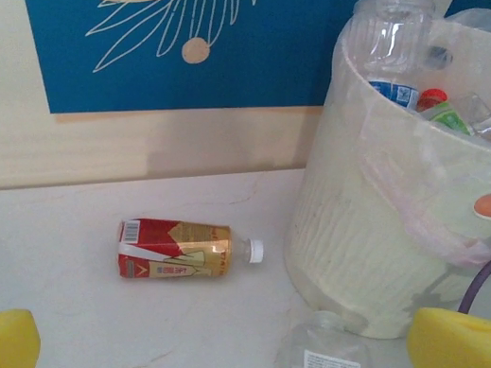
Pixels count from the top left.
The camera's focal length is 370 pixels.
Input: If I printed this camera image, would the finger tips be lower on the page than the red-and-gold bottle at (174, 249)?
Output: yes
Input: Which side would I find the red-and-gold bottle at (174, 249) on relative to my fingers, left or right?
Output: left
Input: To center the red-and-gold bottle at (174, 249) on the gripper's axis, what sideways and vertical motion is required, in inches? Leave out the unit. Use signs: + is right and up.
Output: [-2.1, -7.2]
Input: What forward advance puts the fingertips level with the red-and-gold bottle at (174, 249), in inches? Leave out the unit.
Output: 11.8
